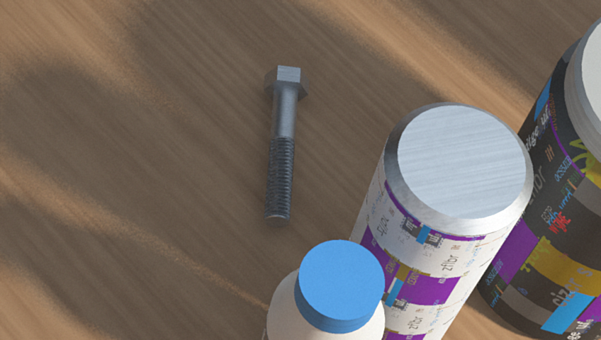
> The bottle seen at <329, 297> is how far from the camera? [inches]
About 15.5 inches from the camera.
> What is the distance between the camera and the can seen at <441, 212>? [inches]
Roughly 15.2 inches.
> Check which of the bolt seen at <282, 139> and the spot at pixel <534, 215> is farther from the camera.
The bolt seen at <282, 139> is further away.
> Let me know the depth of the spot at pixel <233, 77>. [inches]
It's about 22.1 inches away.
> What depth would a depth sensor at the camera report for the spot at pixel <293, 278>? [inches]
Its depth is about 16.4 inches.
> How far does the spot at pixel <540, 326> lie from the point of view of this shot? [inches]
It's 19.6 inches away.
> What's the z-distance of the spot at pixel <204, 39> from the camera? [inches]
22.5 inches from the camera.
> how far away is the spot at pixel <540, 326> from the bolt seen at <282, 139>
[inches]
It comes to 5.6 inches.
